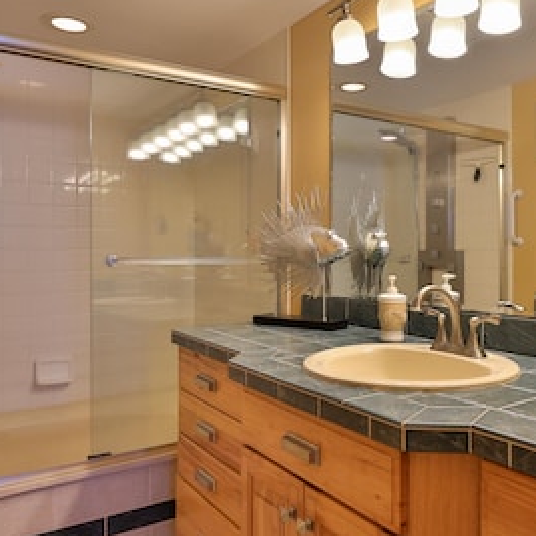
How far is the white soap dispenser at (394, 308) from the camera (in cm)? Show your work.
Opposite edges: (392, 274), (393, 342)
Real size ≈ 20.4 cm
Apparent size = √((393 - 392)² + (342 - 274)²) = 68 px
Focal length ≈ 560 px
Depth = focal length · real size / apparent size = 560 · 20.4 / 68 = 168.0 cm
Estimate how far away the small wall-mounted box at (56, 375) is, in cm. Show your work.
Opposite edges: (33, 373), (72, 373)
Real size ≈ 20.0 cm
Apparent size = 72 - 33 = 39 px
Depth = focal length · real size / apparent size = 560 · 20.0 / 39 = 287.2 cm
